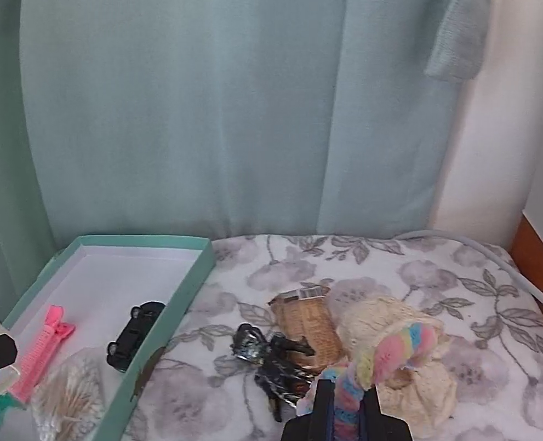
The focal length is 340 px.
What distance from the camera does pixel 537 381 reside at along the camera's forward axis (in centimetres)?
18.1

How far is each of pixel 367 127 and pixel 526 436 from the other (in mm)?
294

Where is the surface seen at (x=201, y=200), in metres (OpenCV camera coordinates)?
(-0.081, -0.025, 0.385)

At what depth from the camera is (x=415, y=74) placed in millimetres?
263

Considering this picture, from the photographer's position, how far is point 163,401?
22.6 cm

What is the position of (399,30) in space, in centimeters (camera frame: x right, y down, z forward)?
(9.4, -16.8, 24.0)

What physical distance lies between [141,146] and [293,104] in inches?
6.76

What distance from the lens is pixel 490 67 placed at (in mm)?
271

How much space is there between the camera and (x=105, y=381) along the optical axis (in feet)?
0.811

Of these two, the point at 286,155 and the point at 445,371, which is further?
the point at 286,155

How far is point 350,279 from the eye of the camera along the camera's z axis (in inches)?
12.61

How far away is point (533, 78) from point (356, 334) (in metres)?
0.325

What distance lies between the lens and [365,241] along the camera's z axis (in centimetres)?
37.2

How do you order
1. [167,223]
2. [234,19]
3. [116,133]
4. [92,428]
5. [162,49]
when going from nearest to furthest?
[92,428]
[234,19]
[162,49]
[116,133]
[167,223]

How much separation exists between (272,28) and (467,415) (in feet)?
1.143

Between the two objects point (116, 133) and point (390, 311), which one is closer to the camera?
point (390, 311)

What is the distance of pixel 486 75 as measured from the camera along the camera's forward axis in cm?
27.9

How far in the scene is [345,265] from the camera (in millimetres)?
340

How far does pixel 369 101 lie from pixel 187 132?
0.596 ft

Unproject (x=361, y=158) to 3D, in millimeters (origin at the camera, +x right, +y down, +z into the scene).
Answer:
(86, -64, 323)

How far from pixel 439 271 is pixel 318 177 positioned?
0.525ft

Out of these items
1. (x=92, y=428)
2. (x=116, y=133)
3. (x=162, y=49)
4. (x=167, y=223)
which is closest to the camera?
(x=92, y=428)

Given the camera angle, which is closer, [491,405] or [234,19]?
[491,405]
